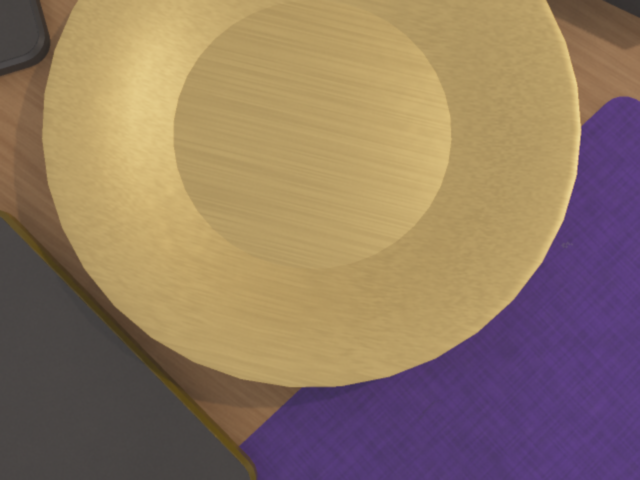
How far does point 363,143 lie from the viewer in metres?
0.224

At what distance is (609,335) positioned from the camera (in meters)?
0.218

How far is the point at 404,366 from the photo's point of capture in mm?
192

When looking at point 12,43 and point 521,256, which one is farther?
point 12,43

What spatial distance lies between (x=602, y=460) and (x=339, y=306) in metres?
0.119

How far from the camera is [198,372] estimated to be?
0.711 feet

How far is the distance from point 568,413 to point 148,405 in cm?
16.3

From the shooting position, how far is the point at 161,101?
8.84 inches

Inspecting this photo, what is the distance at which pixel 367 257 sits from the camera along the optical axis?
218mm

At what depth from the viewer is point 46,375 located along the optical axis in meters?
0.208

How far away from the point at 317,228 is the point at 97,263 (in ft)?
0.275

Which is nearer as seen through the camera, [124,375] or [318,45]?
[124,375]

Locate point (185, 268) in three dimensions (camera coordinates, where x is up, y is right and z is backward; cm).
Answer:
(-1.1, -5.2, -21.0)

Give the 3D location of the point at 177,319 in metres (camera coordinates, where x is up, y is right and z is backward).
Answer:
(-0.029, -0.052, -0.198)

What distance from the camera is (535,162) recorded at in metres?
0.208

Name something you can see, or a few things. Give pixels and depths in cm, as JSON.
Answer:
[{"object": "plate", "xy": [311, 173], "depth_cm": 22.3}]

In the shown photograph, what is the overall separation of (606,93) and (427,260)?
10.8 centimetres
